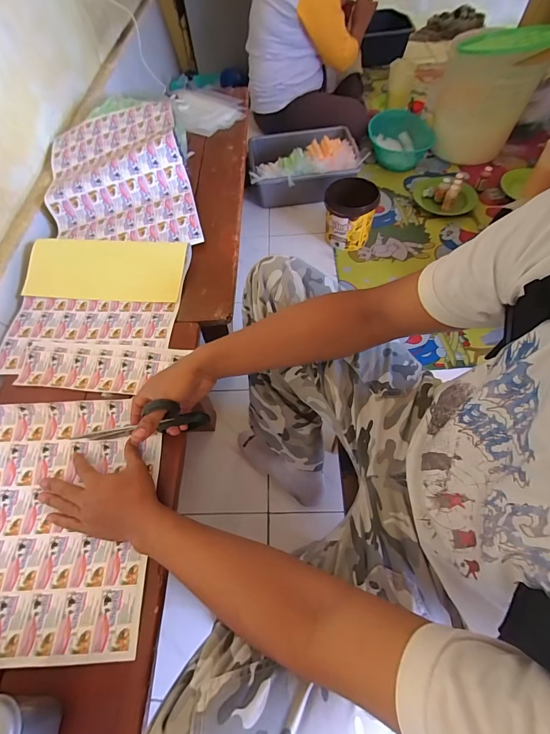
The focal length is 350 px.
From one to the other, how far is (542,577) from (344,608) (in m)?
0.150

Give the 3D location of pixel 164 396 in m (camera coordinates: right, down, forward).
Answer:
(-0.152, 0.040, 0.476)

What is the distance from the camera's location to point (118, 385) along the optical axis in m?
0.603

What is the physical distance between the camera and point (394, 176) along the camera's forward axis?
4.640ft

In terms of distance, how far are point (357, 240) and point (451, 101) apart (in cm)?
73.5

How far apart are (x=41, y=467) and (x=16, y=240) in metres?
0.542

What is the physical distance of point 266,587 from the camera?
326mm

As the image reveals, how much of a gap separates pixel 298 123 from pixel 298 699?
1.936 m

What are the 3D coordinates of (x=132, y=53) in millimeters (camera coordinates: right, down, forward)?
(-493, -1087, 1202)

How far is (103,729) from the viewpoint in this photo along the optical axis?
38.0cm

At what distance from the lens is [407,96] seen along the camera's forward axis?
5.580 feet

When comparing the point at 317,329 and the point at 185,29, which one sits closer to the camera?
the point at 317,329

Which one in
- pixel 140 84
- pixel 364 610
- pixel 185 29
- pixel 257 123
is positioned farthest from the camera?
pixel 185 29

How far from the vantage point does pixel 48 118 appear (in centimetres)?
95.8

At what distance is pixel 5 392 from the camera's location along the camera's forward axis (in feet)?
2.060

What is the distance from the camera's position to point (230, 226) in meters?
0.812

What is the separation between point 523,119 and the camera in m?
1.408

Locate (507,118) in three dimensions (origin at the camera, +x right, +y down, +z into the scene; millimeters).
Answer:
(907, -967, 1352)

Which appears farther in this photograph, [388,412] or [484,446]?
[388,412]

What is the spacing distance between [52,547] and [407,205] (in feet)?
4.704

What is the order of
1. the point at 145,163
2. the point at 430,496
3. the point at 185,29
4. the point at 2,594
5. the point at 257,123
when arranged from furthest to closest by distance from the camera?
1. the point at 185,29
2. the point at 257,123
3. the point at 145,163
4. the point at 2,594
5. the point at 430,496

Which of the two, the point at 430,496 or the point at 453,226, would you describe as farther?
the point at 453,226

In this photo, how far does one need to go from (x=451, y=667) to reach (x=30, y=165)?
46.68 inches
